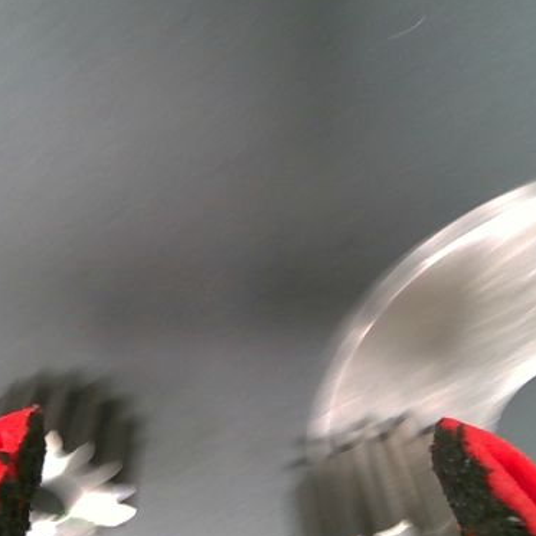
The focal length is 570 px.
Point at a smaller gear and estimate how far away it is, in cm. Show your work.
Pixel: (85, 493)
Endpoints: (54, 375), (93, 533)
Span in the image = sqrt((93 - 54)^2 + (533 - 375)^2) = 163 px
True span ≈ 4.1 cm
Distance = focal length * true span / span in the image = 570 * 4.1 / 163 = 14.3 cm
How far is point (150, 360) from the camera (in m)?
0.14
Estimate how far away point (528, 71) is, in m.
0.10
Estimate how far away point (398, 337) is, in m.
0.13
